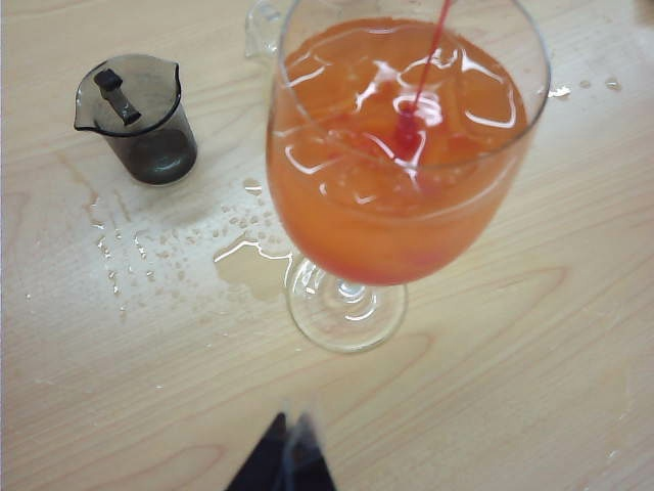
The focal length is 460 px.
| depth reading for the goblet at (399, 165) (mm) | 115 |
| point (17, 434) range from camera (mm) | 253 |
| camera-to-table at (531, 389) distance (mm) | 276 |
| the grenadine at (409, 123)/point (236, 449) closer to camera | grenadine at (409, 123) |
